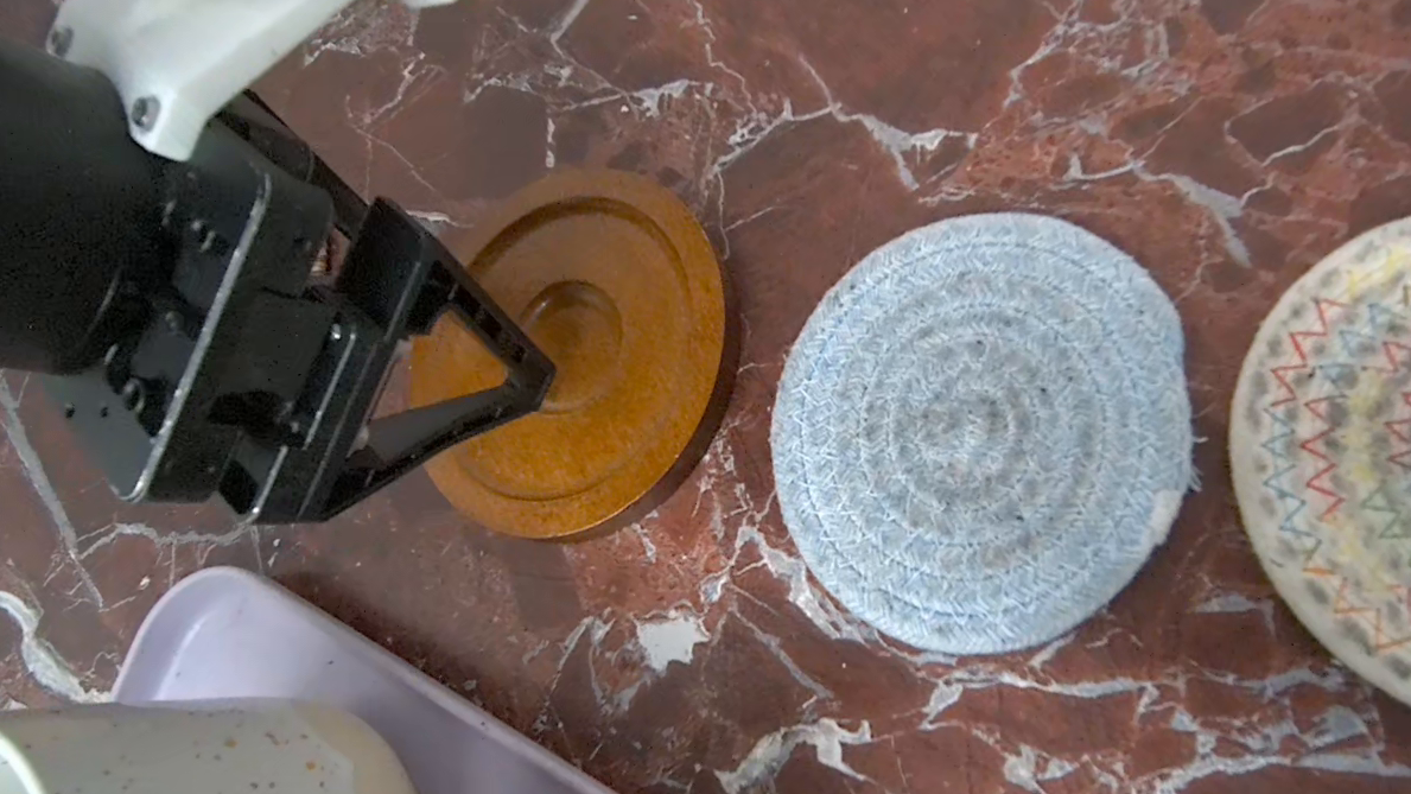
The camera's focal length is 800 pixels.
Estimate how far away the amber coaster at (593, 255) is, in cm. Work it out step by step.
True size ≈ 10.6 cm
Edge pixels: (562, 537), (613, 172)
Apparent size = sqrt((613 - 562)^2 + (537 - 172)^2) = 369 px
Distance = focal length * true size / apparent size = 800 * 10.6 / 369 = 23.0 cm
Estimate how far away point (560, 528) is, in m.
0.228
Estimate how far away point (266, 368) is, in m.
0.160
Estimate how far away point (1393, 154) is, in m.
0.194
